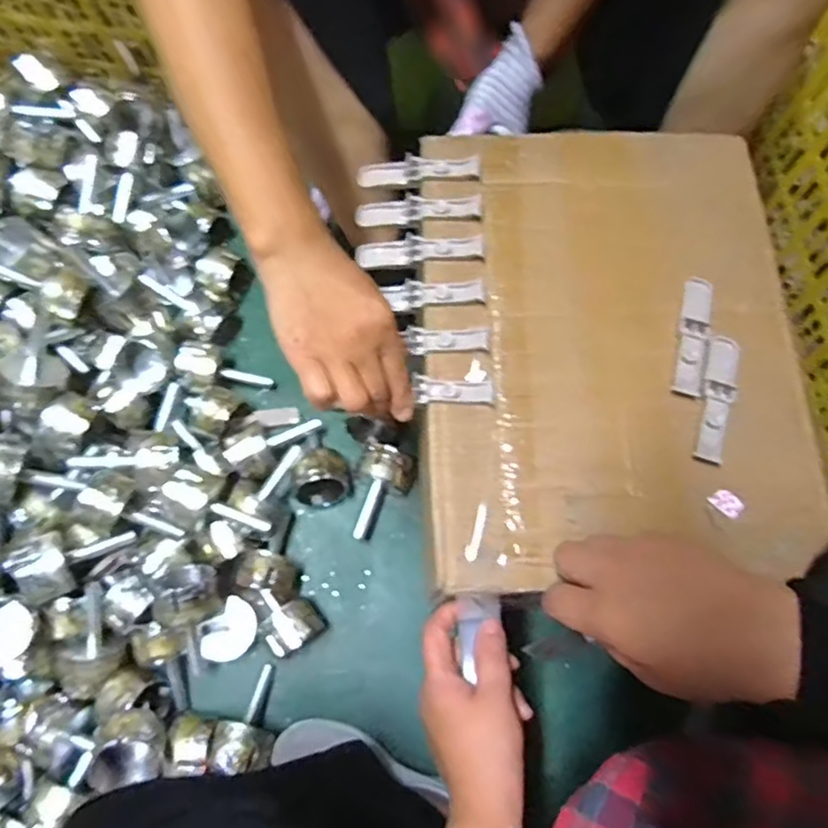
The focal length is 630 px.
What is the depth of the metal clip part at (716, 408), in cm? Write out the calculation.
Opposite edges: (726, 337), (710, 463)
Physical size ≈ 9.2 cm
Apparent size = √((726 - 710)² + (463 - 337)²) = 127 px
Depth = focal length · physical size / apparent size = 630 · 9.2 / 127 = 45.6 cm
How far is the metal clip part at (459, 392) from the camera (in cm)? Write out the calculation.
Opposite edges: (413, 390), (494, 391)
Physical size ≈ 5.9 cm
Apparent size = √((494 - 413)² + (391 - 390)²) = 81 px
Depth = focal length · physical size / apparent size = 630 · 5.9 / 81 = 45.9 cm
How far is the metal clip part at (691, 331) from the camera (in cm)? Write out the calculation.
Opposite edges: (699, 278), (686, 396)
Physical size ≈ 8.9 cm
Apparent size = √((699 - 686)² + (396 - 278)²) = 119 px
Depth = focal length · physical size / apparent size = 630 · 8.9 / 119 = 47.1 cm
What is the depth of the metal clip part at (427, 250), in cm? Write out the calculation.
Opposite edges: (354, 257), (483, 241)
Physical size ≈ 10.2 cm
Apparent size = √((483 - 354)² + (257 - 241)²) = 130 px
Depth = focal length · physical size / apparent size = 630 · 10.2 / 130 = 49.4 cm
